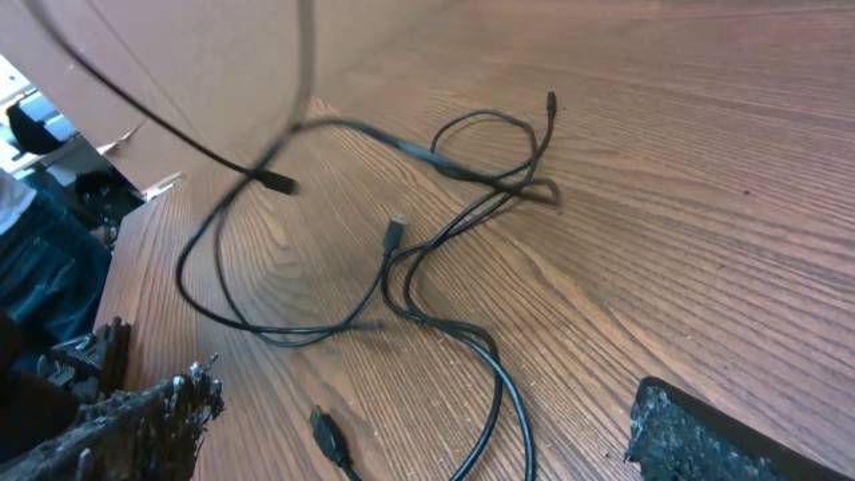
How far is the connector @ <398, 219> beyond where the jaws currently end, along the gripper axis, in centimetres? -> 31.8 centimetres.
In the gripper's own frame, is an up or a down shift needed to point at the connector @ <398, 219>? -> Down.
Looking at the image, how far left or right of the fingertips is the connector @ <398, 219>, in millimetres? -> Left 27 millimetres.
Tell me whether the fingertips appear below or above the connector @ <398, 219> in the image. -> Below.
